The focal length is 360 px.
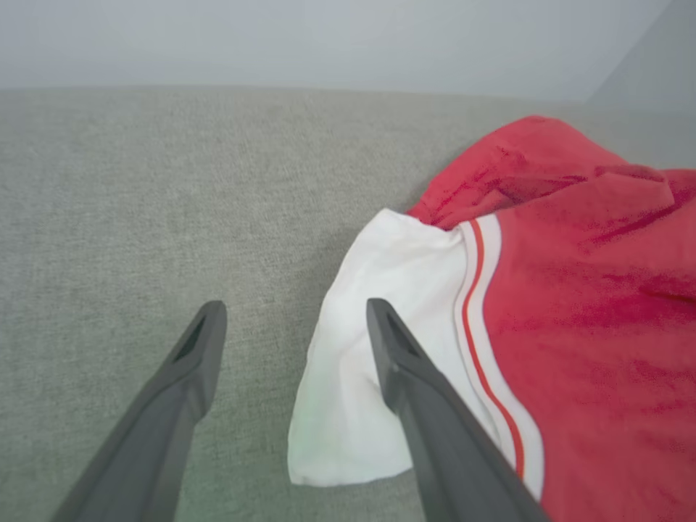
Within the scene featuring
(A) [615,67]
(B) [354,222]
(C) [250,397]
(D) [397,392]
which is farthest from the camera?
(A) [615,67]

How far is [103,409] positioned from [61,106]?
21.2 cm

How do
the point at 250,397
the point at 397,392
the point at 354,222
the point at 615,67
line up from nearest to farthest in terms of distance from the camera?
the point at 397,392, the point at 250,397, the point at 354,222, the point at 615,67

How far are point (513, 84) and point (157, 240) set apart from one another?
0.601 m

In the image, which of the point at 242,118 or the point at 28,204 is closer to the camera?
the point at 28,204

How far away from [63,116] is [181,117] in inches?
3.06

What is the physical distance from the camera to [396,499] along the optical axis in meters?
0.146

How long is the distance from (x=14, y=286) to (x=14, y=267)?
0.011 m

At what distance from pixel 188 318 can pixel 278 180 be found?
103 mm

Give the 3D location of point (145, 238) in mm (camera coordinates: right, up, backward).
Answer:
(-106, 12, -174)

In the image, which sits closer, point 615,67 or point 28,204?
point 28,204

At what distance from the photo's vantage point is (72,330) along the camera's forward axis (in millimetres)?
142

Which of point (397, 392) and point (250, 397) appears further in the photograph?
point (250, 397)

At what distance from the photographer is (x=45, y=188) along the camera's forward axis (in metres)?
0.176

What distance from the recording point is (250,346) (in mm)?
160

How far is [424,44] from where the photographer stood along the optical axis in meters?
0.464

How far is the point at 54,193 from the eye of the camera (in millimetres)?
176

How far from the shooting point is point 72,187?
181mm

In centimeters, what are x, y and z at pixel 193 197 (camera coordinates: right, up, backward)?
(-9.0, 3.7, -19.7)

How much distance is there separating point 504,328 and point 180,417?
163 millimetres

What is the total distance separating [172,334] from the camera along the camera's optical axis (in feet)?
0.500

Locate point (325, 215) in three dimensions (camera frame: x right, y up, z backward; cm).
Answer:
(-1.4, 2.7, -21.2)

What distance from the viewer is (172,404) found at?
67mm
